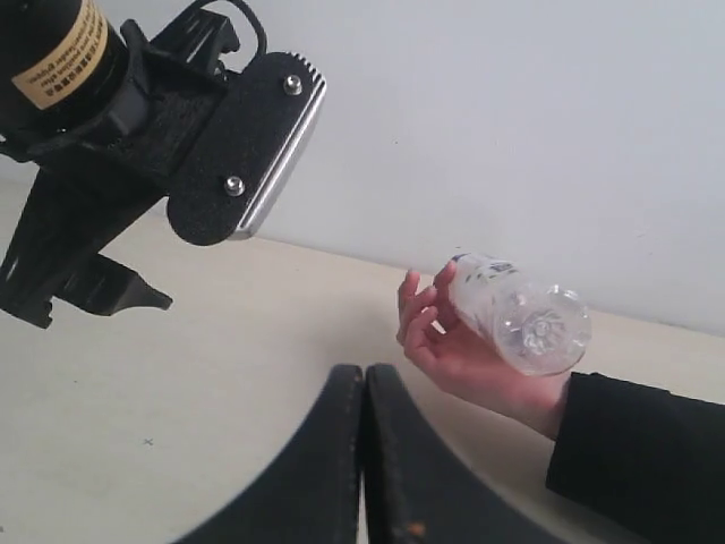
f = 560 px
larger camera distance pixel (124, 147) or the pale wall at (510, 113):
The pale wall at (510, 113)
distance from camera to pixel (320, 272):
73.1 cm
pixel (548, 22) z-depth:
57.8 cm
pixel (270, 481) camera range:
7.4 cm
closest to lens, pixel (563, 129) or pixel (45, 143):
Pixel (45, 143)
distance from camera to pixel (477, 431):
48.2 cm
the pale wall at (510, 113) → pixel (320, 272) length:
30.4 cm
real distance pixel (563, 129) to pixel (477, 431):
34.4 cm
